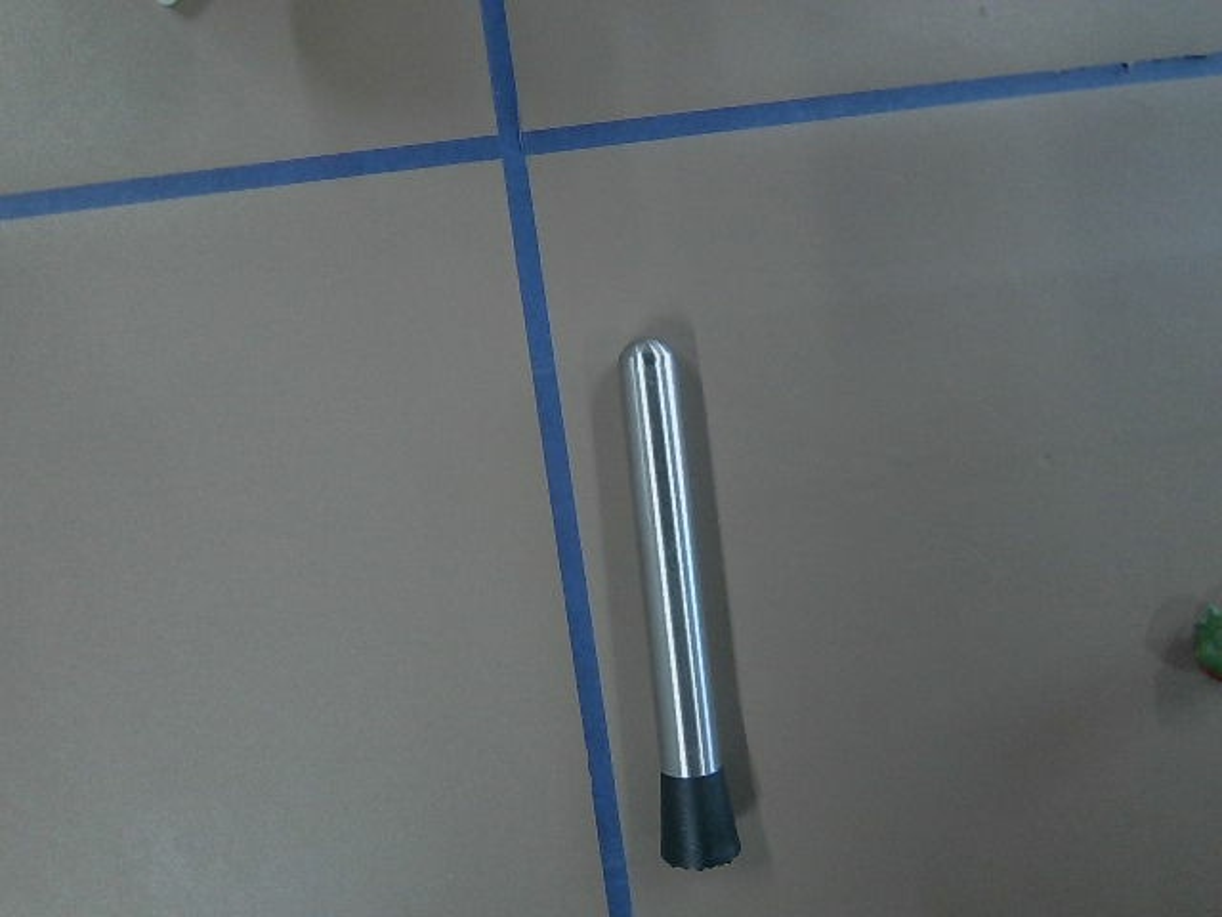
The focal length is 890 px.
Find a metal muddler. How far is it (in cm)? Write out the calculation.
Location: (697, 816)
Edges: (658, 341), (702, 868)
Size in the image = √((702 - 658)² + (868 - 341)²) = 529 px
Actual size ≈ 20.9 cm
Distance = focal length · actual size / size in the image = 890 · 20.9 / 529 = 35.2 cm
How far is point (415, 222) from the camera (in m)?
0.362
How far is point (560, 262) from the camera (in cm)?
36.6
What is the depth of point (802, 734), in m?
0.374
